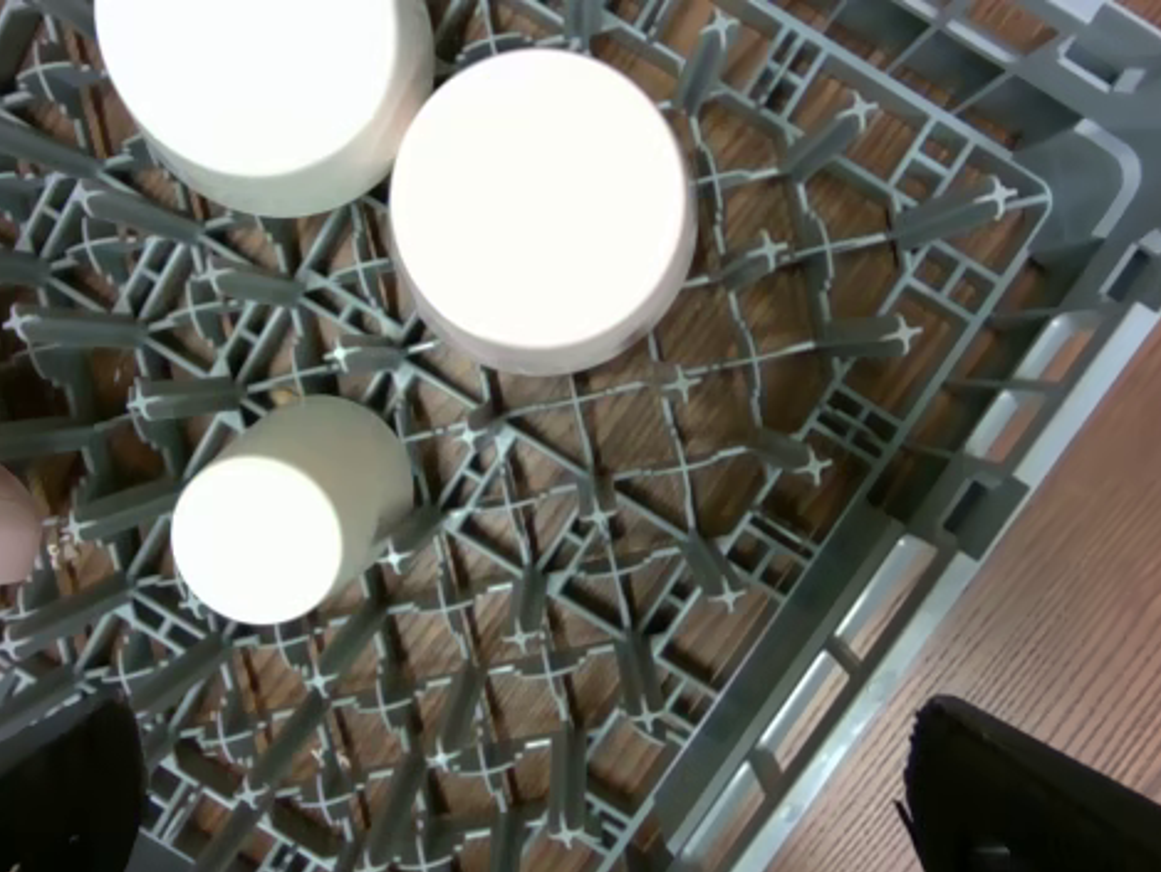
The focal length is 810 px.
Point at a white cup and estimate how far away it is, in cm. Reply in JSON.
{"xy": [290, 506], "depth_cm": 25.7}
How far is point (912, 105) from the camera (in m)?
0.326
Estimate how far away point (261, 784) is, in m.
0.300
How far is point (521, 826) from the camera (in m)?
0.368
